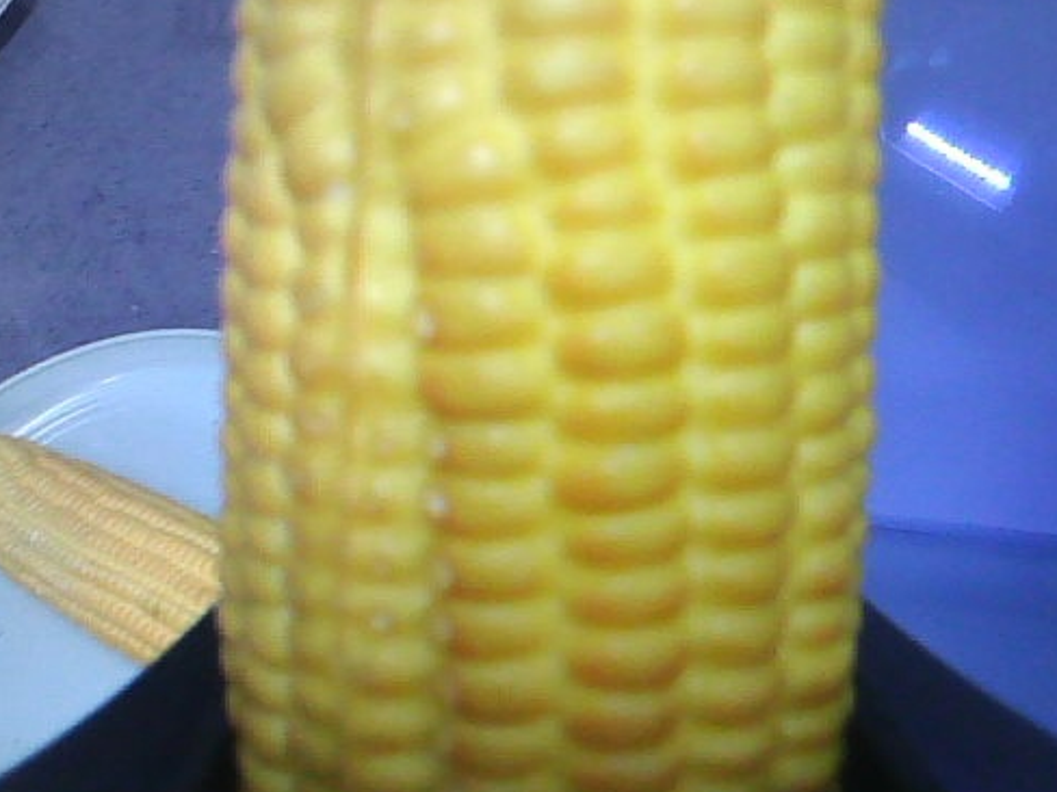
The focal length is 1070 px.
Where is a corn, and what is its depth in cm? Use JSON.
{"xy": [551, 288], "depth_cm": 7.2}
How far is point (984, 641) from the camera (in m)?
1.23
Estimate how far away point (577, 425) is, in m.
0.07
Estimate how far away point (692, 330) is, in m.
0.07
